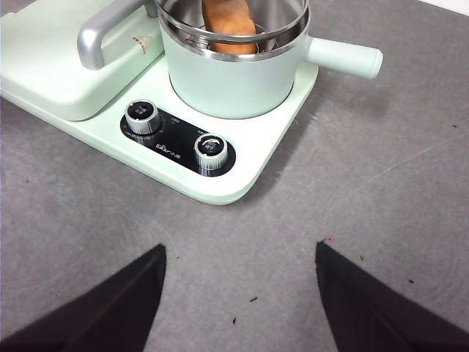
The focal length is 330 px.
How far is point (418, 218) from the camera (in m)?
0.381
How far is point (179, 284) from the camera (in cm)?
32.7
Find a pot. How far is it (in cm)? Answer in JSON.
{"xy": [227, 86], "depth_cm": 33.0}
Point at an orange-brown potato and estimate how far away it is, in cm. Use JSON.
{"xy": [225, 16], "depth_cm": 33.7}
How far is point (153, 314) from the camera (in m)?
0.110
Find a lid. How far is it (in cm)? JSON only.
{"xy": [46, 77], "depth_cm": 34.3}
